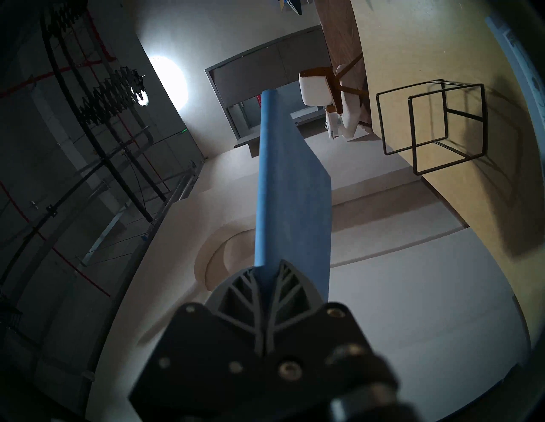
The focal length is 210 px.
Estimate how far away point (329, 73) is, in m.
2.106
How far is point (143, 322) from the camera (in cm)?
152.6
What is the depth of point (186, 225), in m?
2.383
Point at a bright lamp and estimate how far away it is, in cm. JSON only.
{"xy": [169, 78], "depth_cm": 343.4}
